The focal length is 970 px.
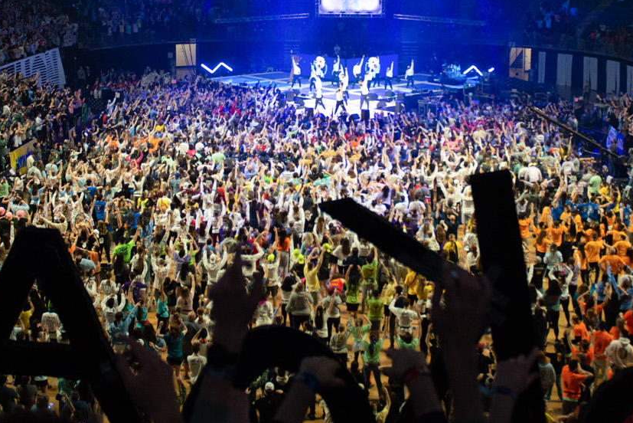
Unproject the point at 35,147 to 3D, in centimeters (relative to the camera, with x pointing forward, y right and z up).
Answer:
(2213, -649, 148)

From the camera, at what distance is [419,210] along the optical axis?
15.8m

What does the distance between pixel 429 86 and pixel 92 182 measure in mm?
22062

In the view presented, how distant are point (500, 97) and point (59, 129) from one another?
15.6 m

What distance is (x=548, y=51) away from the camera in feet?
121

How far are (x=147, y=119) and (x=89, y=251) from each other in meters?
11.3

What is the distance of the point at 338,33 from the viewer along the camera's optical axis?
141 feet

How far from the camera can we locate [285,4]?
44.0 meters

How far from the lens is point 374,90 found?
36213 mm

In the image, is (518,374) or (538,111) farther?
(538,111)

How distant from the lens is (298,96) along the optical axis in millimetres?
34252

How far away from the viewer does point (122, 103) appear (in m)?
27.3

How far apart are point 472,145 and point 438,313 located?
20.3 meters

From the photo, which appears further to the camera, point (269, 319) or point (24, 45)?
point (24, 45)

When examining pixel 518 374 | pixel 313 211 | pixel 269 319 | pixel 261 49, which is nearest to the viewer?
pixel 518 374

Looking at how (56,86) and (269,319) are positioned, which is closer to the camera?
(269,319)

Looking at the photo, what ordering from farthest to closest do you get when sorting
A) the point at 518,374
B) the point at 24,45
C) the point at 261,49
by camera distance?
the point at 261,49, the point at 24,45, the point at 518,374

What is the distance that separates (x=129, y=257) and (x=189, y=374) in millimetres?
3905

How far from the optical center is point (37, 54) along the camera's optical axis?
31.2m

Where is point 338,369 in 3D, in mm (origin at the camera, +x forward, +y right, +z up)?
(3210, 69, -502)

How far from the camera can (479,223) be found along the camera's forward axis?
3660 millimetres

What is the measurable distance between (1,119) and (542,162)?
12.1 meters

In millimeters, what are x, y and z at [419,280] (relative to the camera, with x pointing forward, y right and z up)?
(12363, 1287, -836)
